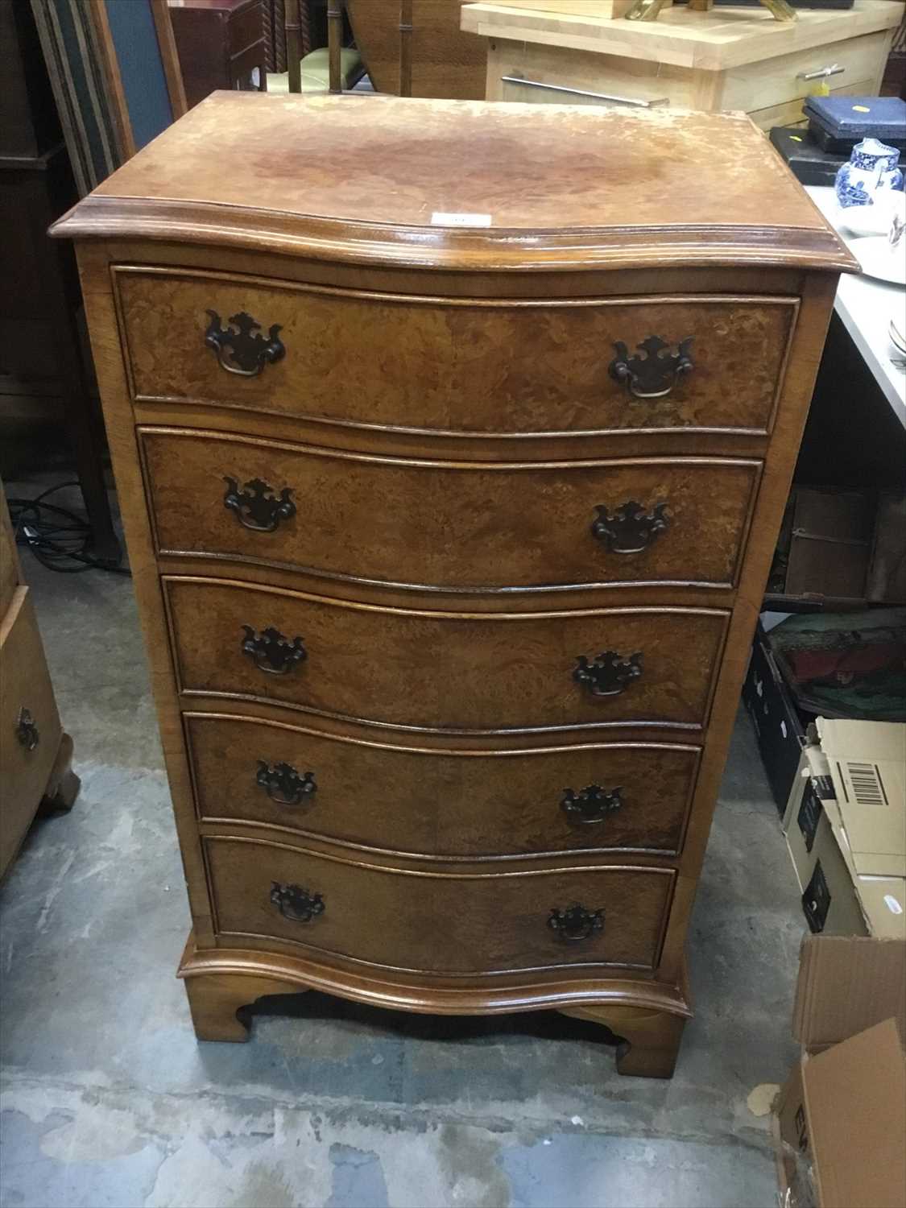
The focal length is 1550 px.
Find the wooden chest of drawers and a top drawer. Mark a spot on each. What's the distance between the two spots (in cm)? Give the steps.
Wooden chest of drawers: pixel (447, 529), depth ~ 129.6 cm
Top drawer: pixel (452, 354), depth ~ 122.1 cm
Gap across the image ~ 13.4 cm
Depth gap = 129.6 - 122.1 = 7.5 cm
Total distance = sqrt(gap across the image**2 + depth gap**2) = sqrt(13.4**2 + 7.5**2) = 15.4 cm
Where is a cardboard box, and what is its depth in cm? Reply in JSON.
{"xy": [807, 807], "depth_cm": 184.9}
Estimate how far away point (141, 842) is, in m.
1.888
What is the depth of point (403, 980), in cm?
158.5
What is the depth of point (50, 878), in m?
1.835
